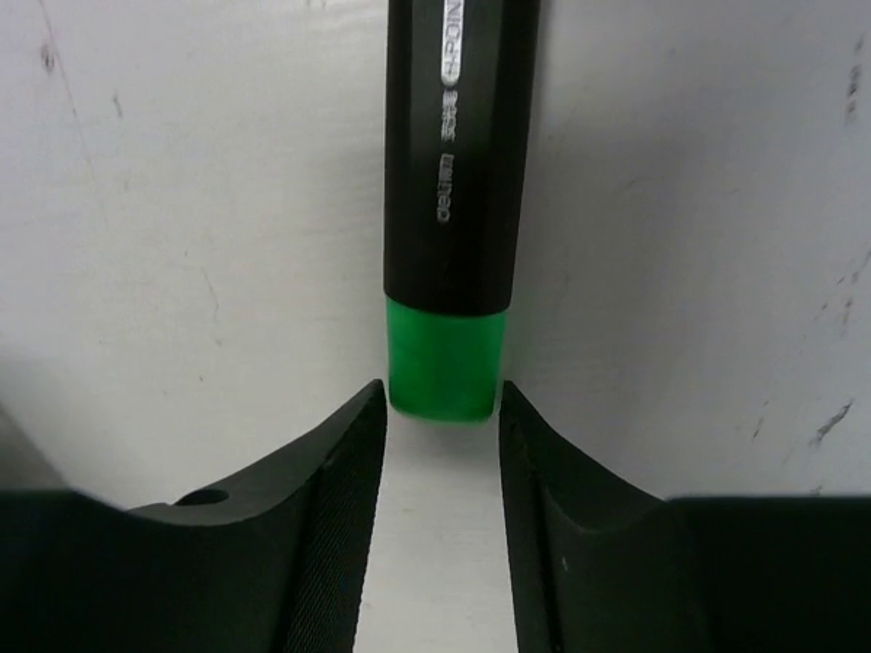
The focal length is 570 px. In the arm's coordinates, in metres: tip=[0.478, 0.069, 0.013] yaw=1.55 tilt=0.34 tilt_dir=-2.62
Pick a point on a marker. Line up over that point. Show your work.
Marker: at (460, 25)
Spot straight below the gripper: (442, 392)
Gap right in the image ≈ 0.006 m
Gap up in the image ≈ 0.087 m
Image right, in the arm's axes = (cos(yaw), sin(yaw)) = (cos(1.55), sin(1.55)) = (0.021, 1.000)
Image up, in the arm's axes = (-sin(yaw), cos(yaw)) = (-1.000, 0.021)
Move = gap right · image right + gap up · image up = 0.006 · (0.021, 1.000) + 0.087 · (-1.000, 0.021) = (-0.087, 0.008) m
New position = tip + move = (0.478, 0.069) + (-0.087, 0.008) = (0.391, 0.077) m
Length of the move = √((-0.087)² + 0.008²) = 0.087 m
Lined up before the move (within 0.02 m)? 0.087 ≥ 0.02, so no
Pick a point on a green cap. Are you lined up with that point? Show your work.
Green cap: at (444, 357)
Spot straight below the gripper: (442, 392)
Gap right in the image ≈ 0.004 m
Gap up in the image ≈ 0.023 m
Image right, in the arm's axes = (cos(yaw), sin(yaw)) = (cos(1.55), sin(1.55)) = (0.021, 1.000)
Image up, in the arm's axes = (-sin(yaw), cos(yaw)) = (-1.000, 0.021)
Move = gap right · image right + gap up · image up = 0.004 · (0.021, 1.000) + 0.023 · (-1.000, 0.021) = (-0.023, 0.004) m
New position = tip + move = (0.478, 0.069) + (-0.023, 0.004) = (0.455, 0.073) m
Length of the move = √((-0.023)² + 0.004²) = 0.023 m
Lined up (within 0.02 m)? 0.023 ≥ 0.02, so no
